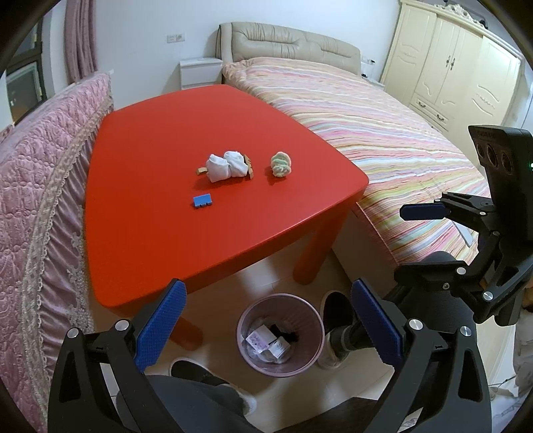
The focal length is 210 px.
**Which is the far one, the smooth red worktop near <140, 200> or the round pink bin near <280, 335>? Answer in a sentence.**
Comparing the smooth red worktop near <140, 200> with the round pink bin near <280, 335>, the object at greater depth is the round pink bin.

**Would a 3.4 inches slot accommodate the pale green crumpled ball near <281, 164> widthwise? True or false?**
true

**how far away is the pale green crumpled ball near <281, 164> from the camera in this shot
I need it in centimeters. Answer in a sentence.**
The pale green crumpled ball near <281, 164> is at a depth of 32.7 centimeters.

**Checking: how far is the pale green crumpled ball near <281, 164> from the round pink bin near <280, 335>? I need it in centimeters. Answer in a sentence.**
The straight-line distance between the pale green crumpled ball near <281, 164> and the round pink bin near <280, 335> is 50.6 centimeters.

